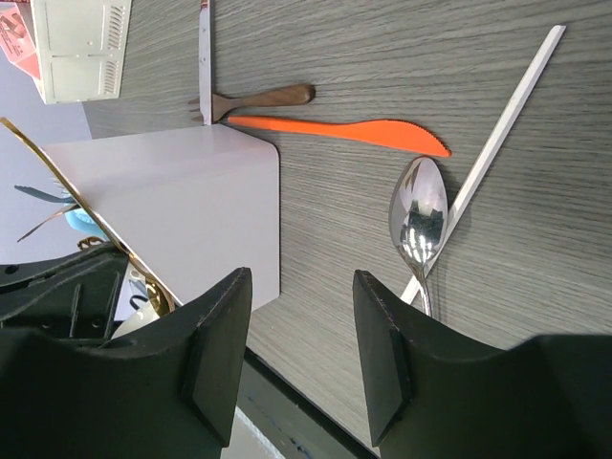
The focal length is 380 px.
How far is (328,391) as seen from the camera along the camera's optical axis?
0.325 meters

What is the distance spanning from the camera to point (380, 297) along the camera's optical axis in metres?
0.108

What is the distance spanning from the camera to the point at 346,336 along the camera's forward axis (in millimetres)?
280

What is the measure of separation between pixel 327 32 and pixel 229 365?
0.593ft

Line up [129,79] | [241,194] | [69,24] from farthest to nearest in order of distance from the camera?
[129,79], [69,24], [241,194]

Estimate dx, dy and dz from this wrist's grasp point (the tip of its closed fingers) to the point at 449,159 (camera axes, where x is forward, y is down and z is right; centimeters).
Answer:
(2.6, -5.1, 7.0)

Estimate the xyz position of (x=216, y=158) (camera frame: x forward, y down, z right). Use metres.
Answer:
(0.245, -0.047, -0.060)

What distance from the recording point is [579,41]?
0.126 m

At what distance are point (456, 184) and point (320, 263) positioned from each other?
0.126 metres

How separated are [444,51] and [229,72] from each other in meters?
0.183

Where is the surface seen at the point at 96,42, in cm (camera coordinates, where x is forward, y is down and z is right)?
(41.0, -20.7, -23.4)

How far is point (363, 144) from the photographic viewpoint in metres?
0.212

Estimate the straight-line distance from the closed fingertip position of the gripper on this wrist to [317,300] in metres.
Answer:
0.151

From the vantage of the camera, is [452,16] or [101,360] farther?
[452,16]

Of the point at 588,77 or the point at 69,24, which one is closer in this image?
the point at 588,77

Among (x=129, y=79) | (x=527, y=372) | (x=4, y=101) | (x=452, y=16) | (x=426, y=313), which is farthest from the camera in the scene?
(x=4, y=101)

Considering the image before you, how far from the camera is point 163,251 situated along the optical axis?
234 mm

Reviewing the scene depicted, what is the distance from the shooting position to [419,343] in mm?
73

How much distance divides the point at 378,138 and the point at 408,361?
153mm

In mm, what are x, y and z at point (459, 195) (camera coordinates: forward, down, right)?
(173, -16, 71)

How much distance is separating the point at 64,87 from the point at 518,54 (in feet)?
1.623

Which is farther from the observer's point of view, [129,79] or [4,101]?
[4,101]

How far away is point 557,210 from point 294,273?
201 millimetres

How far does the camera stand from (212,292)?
113mm

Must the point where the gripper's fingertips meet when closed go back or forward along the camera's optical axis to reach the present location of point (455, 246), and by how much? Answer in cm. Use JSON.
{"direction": "forward", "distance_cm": 3.7}

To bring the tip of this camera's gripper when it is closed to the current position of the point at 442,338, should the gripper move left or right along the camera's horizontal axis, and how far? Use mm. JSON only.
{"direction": "right", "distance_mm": 31}

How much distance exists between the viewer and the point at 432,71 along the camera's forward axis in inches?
6.61
